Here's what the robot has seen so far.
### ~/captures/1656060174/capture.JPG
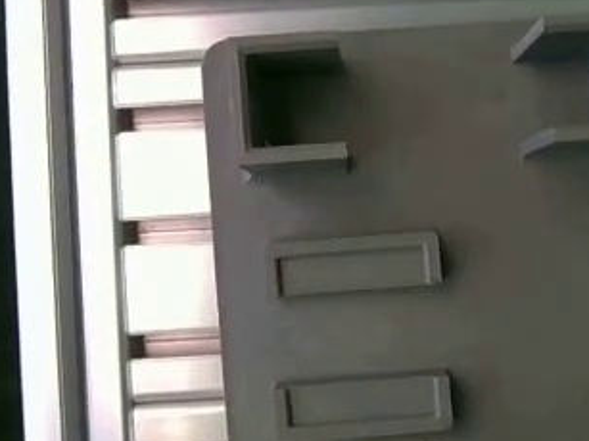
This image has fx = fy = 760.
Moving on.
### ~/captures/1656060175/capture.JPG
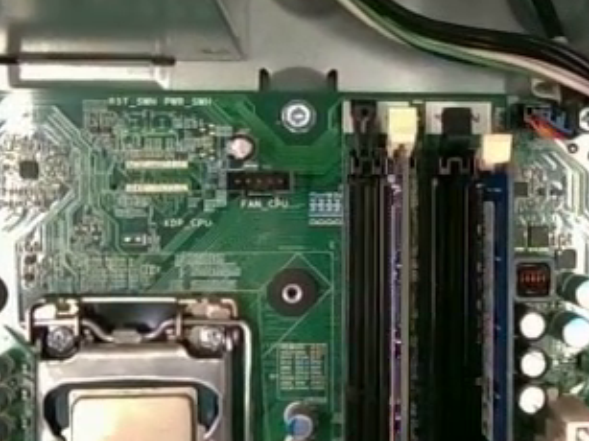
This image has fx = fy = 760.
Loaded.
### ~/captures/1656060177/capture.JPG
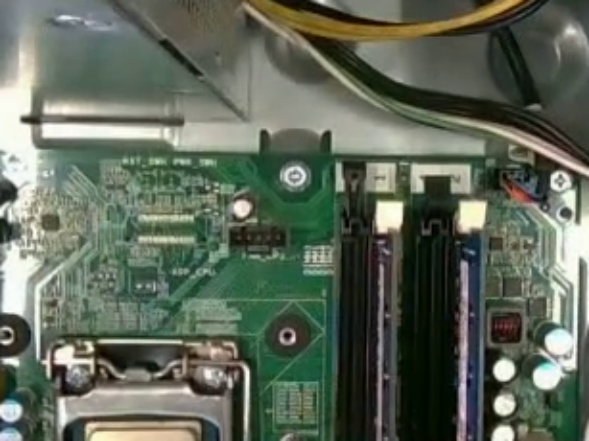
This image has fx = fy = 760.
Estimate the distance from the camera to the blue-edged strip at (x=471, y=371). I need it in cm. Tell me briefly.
Roughly 18.7cm.
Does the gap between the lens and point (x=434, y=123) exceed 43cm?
No.
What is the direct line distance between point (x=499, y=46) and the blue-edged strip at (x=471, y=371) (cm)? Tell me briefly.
They're about 9.2cm apart.
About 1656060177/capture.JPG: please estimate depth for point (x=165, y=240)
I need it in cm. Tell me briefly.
Roughly 20.7cm.
